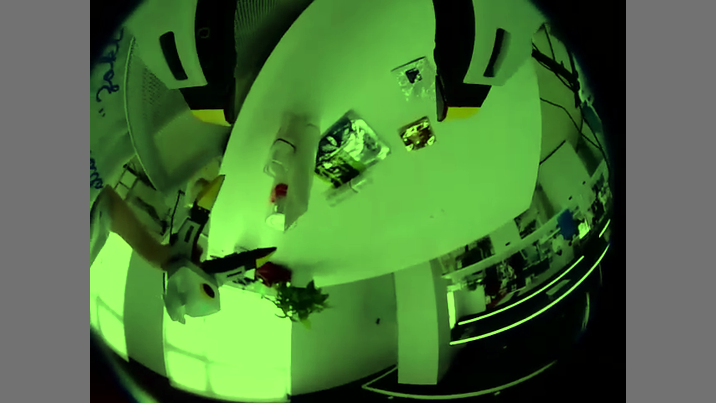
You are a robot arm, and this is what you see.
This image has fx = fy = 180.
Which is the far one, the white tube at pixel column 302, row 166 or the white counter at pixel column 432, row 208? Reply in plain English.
Seen from the camera, of the white tube at pixel column 302, row 166 and the white counter at pixel column 432, row 208 the further one is the white counter.
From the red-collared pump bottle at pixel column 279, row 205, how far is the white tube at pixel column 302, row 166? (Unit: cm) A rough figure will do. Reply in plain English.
The actual distance between the red-collared pump bottle at pixel column 279, row 205 and the white tube at pixel column 302, row 166 is close to 6 cm.
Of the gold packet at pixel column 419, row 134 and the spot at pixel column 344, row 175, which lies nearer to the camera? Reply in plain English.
From the camera's viewpoint, the closer of the gold packet at pixel column 419, row 134 and the spot at pixel column 344, row 175 is the gold packet at pixel column 419, row 134.
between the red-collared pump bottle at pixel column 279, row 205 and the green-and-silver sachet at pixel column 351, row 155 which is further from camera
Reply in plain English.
Of the red-collared pump bottle at pixel column 279, row 205 and the green-and-silver sachet at pixel column 351, row 155, the one sitting further away is the green-and-silver sachet.
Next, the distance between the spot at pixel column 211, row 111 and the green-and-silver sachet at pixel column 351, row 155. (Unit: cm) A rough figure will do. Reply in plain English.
distance from the spot at pixel column 211, row 111 to the green-and-silver sachet at pixel column 351, row 155 is roughly 28 cm
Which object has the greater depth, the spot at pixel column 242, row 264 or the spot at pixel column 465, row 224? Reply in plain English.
Between the spot at pixel column 465, row 224 and the spot at pixel column 242, row 264, the one that lies farther from the camera is the spot at pixel column 465, row 224.
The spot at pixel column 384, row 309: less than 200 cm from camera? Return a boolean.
False
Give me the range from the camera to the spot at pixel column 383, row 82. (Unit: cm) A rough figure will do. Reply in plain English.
Along the camera's viewing axis, the spot at pixel column 383, row 82 is 22 cm out.
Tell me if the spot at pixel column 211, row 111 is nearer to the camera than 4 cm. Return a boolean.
False
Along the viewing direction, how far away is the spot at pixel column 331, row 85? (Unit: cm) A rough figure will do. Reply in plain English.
The distance from the camera to the spot at pixel column 331, row 85 comes out to 23 cm.
